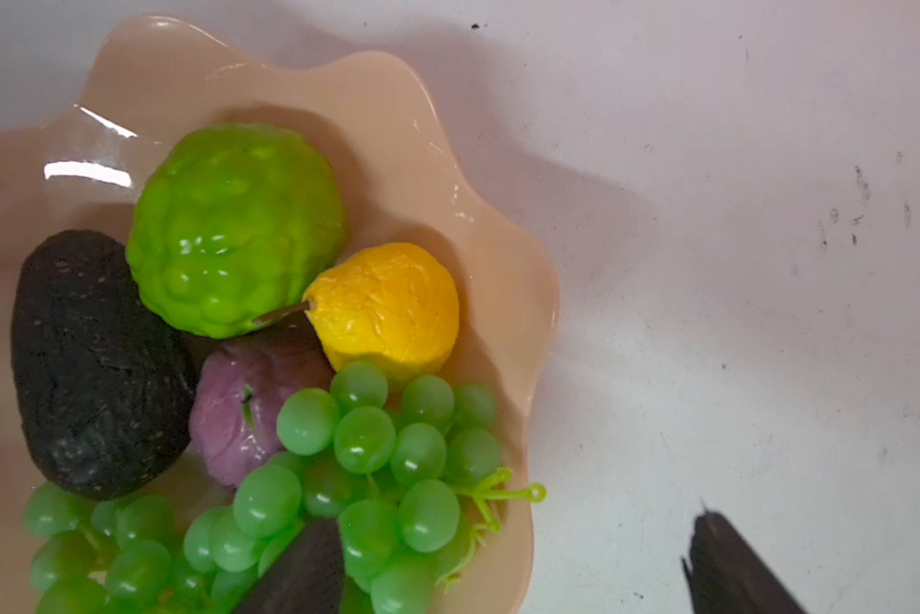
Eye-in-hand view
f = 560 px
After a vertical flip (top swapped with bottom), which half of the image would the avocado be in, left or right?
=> Left.
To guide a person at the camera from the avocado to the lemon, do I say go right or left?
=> Right.
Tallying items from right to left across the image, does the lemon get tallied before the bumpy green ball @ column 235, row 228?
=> Yes.
